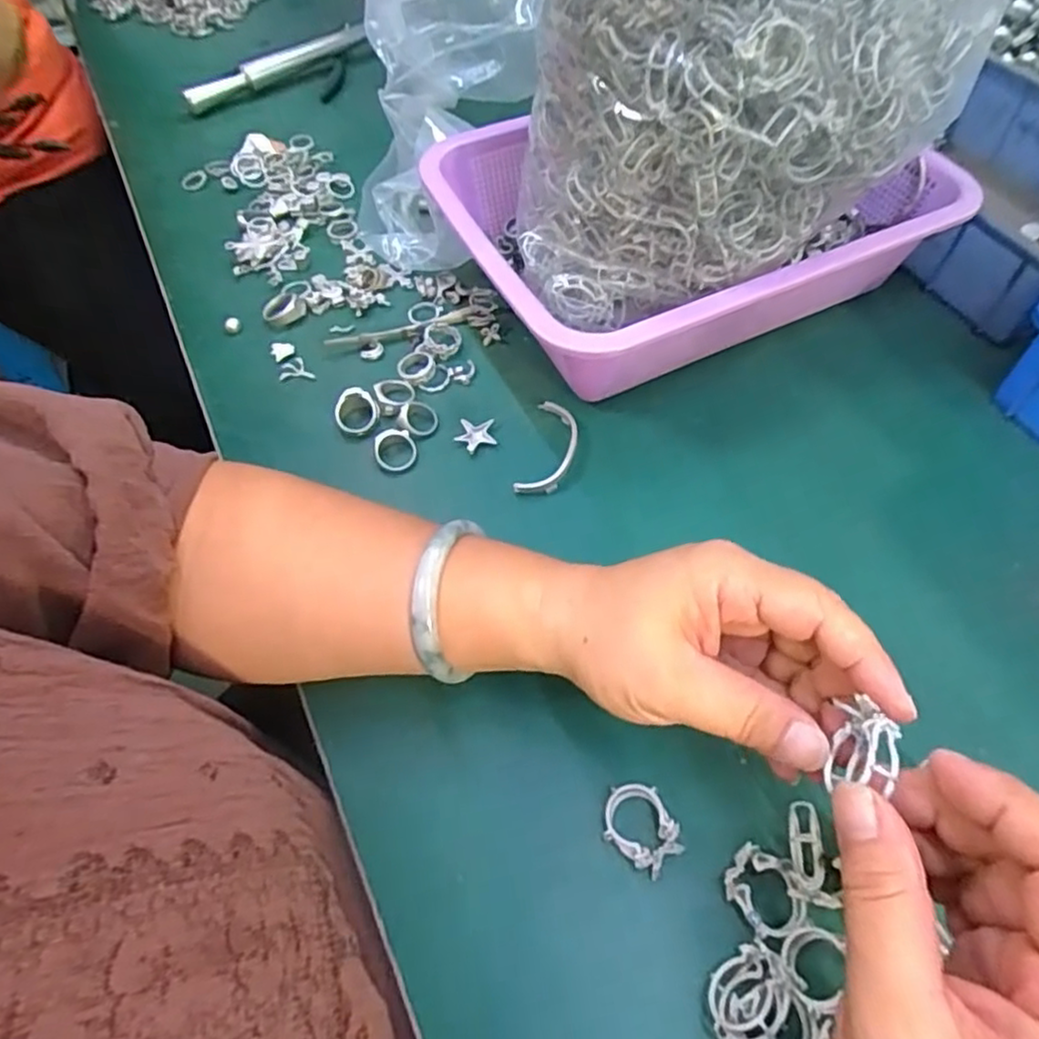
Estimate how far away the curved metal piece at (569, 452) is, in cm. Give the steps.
Edges: (560, 404), (530, 495)
Real size ≈ 5.5 cm
Size in pixels = √((560 − 530)² + (495 − 404)²) = 96 px
Focal length ≈ 660 px
Distance from the camera = focal length × real size ÷ size in pixels = 660 × 5.5 ÷ 96 = 37.8 cm
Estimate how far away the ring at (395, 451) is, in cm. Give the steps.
Edges: (394, 428), (394, 475)
Real size ≈ 2.7 cm
Size in pixels = 475 − 428 = 47 px
Distance from the camera = focal length × real size ÷ size in pixels = 660 × 2.7 ÷ 47 = 37.9 cm
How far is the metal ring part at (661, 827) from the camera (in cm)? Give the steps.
Edges: (610, 790), (678, 855)
Real size ≈ 3.7 cm
Size in pixels = √((678 − 610)² + (855 − 790)²) = 94 px
Distance from the camera = focal length × real size ÷ size in pixels = 660 × 3.7 ÷ 94 = 26.0 cm
